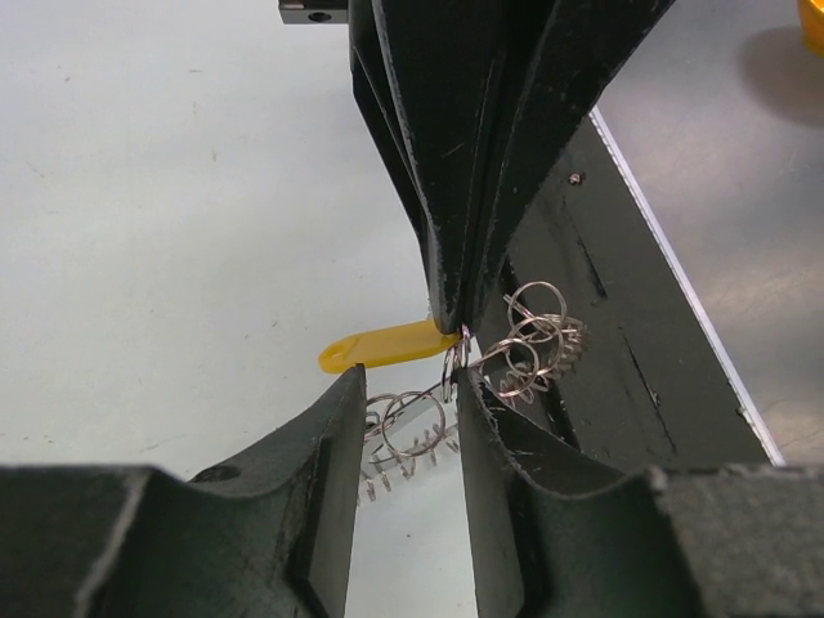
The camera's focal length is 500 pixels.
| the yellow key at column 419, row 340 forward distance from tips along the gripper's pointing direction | 0.8 in |
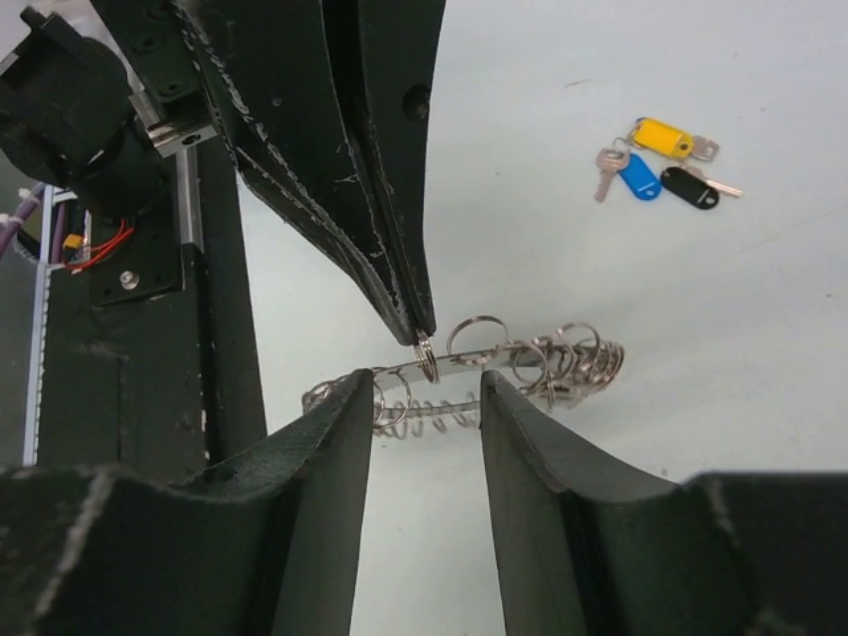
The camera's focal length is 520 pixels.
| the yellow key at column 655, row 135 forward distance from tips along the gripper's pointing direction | 11.8 in |
